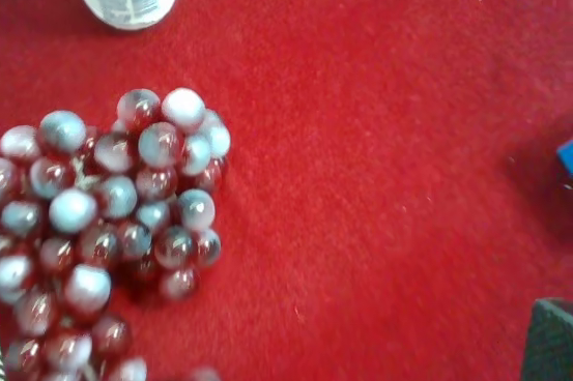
**Question:** Is the grapes seen at [96, 227] within 5 cm of the gripper's line of approach?
**Answer:** no

**Question:** Tell me the along-axis distance from the gripper's tips to the grapes seen at [96, 227].
**Answer:** 14.0 cm

